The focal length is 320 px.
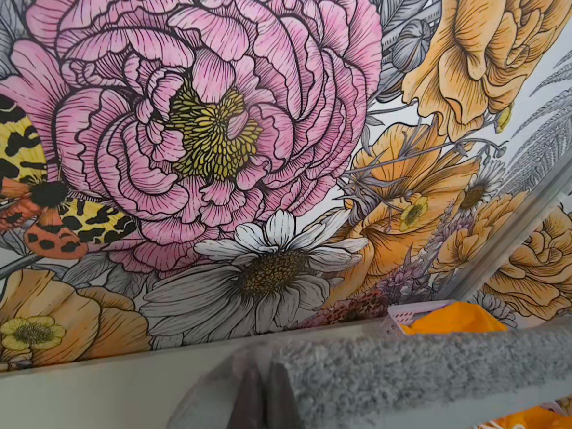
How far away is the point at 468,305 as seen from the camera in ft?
2.33

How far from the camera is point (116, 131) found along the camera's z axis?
26.0 cm

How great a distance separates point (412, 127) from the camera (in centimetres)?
42.6

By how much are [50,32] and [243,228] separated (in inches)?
9.85

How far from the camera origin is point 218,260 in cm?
40.2

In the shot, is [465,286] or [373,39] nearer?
[373,39]

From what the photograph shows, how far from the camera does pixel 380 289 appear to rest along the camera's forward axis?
67.0 cm

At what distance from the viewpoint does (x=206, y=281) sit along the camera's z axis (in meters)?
0.42

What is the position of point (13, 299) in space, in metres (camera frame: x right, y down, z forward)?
(-0.269, 0.078, 0.306)

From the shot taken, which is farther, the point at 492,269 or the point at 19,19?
the point at 492,269

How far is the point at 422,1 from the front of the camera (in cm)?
32.5

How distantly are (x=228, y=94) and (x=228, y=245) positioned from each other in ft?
0.58

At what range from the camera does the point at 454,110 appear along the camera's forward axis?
444 mm

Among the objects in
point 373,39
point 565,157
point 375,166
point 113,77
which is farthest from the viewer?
point 565,157

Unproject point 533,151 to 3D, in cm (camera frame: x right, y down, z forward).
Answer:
(44.4, -10.8, 61.3)

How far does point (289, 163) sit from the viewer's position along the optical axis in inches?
14.41

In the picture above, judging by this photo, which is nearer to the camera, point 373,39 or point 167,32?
point 167,32

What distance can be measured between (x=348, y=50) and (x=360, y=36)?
0.02 m

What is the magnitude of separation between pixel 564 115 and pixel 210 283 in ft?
2.12

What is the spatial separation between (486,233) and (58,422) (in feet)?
2.65

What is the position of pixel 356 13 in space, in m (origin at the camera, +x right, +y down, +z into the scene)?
(0.065, -0.175, 0.300)

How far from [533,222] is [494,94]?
1.291 feet

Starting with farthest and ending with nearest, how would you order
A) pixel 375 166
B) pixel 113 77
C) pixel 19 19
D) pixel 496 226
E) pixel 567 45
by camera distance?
pixel 496 226
pixel 567 45
pixel 375 166
pixel 113 77
pixel 19 19
